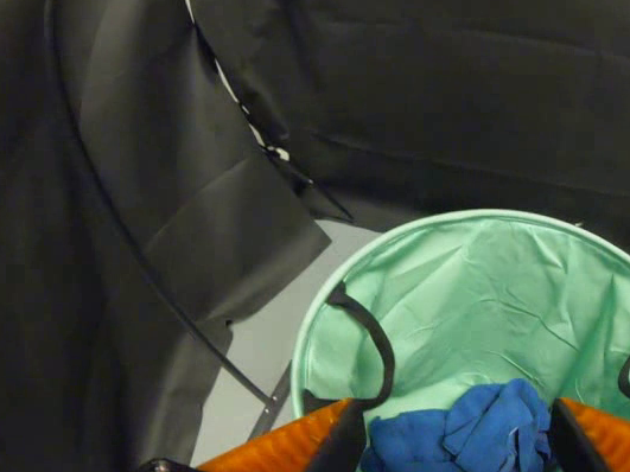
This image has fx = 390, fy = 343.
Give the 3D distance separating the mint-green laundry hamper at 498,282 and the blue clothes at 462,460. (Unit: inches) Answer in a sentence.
The blue clothes at 462,460 lie at a distance from the mint-green laundry hamper at 498,282 of about 11.8 inches.
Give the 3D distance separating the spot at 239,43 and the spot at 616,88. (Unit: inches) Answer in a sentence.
The spot at 616,88 lies at a distance from the spot at 239,43 of about 30.9 inches.
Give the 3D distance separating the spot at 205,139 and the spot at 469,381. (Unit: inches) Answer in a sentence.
The spot at 469,381 lies at a distance from the spot at 205,139 of about 30.4 inches.
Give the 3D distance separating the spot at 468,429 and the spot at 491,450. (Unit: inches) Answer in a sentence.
The spot at 491,450 lies at a distance from the spot at 468,429 of about 2.0 inches.
